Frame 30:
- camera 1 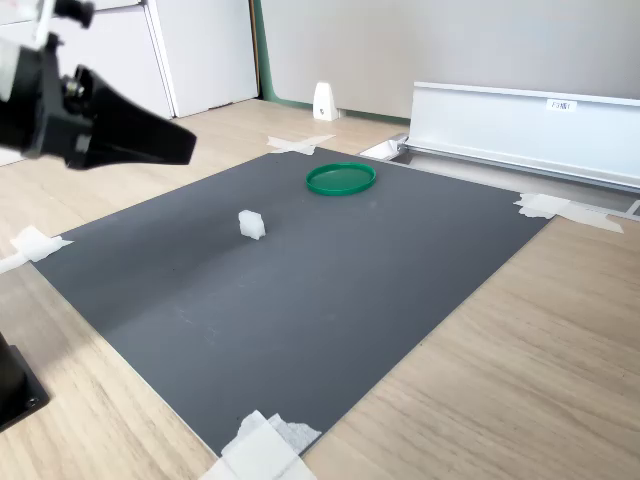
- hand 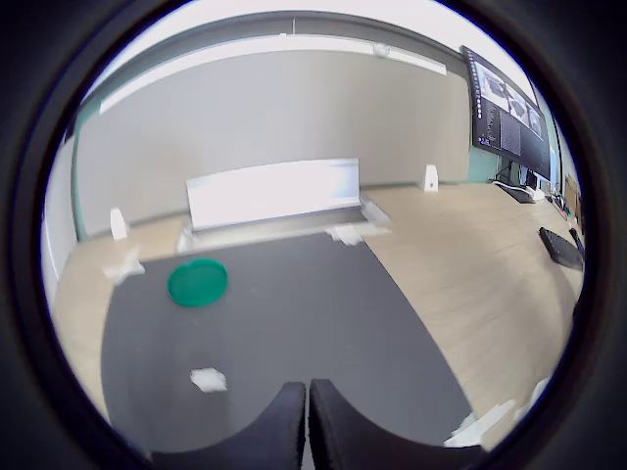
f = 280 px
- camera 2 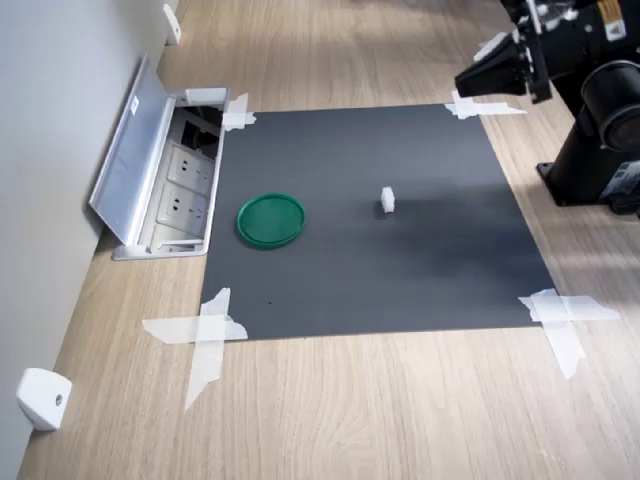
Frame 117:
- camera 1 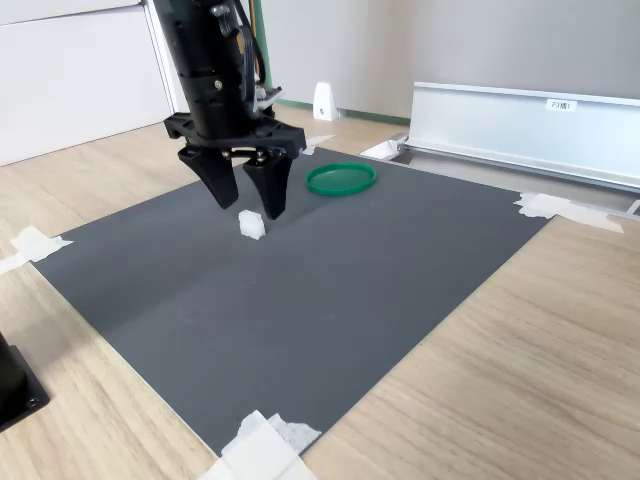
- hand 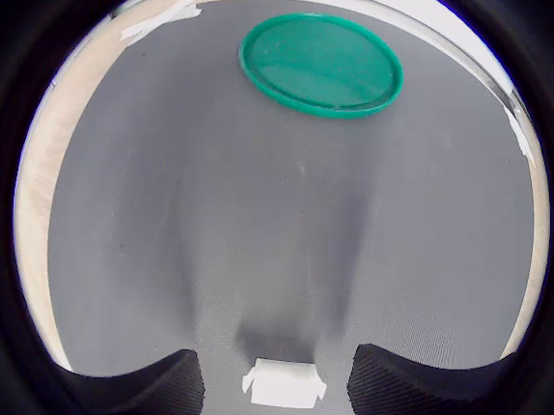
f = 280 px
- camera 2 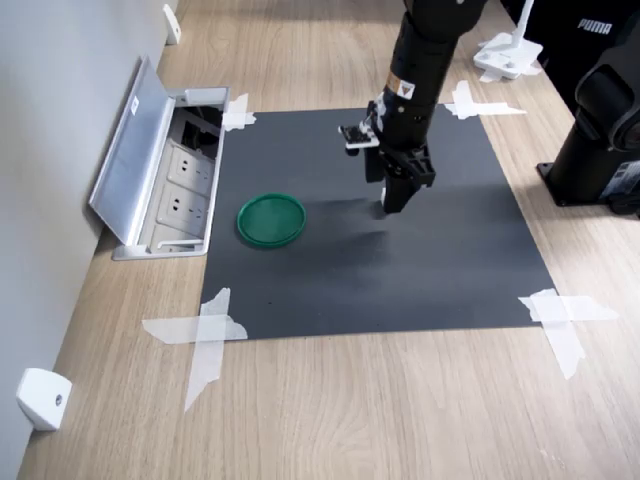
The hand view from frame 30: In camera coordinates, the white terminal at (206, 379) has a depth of 0.180 meters.
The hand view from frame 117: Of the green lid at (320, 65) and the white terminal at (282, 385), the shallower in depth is the white terminal.
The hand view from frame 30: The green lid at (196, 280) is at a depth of 0.314 meters.
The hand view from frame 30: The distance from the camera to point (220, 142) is 0.414 meters.
